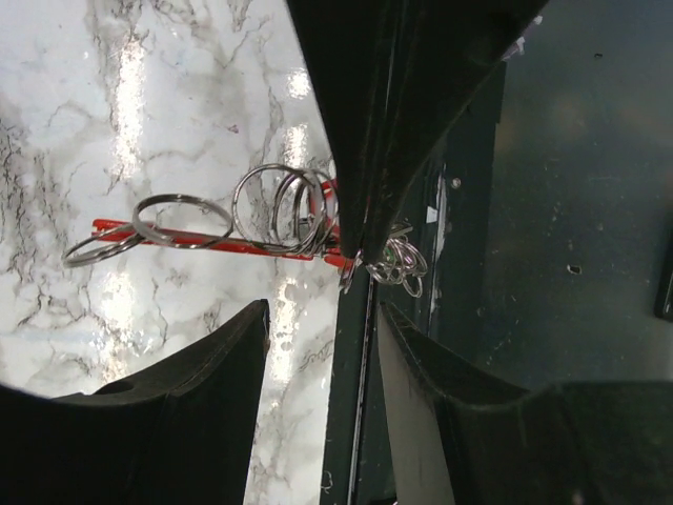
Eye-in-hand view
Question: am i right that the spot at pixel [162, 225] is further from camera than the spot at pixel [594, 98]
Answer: No

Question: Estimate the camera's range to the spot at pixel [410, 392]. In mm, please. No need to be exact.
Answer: 83 millimetres

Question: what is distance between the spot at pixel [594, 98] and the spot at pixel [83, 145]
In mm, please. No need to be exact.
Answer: 536 millimetres

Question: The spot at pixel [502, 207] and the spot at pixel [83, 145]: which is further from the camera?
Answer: The spot at pixel [502, 207]

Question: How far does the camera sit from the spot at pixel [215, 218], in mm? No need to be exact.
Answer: 339 millimetres

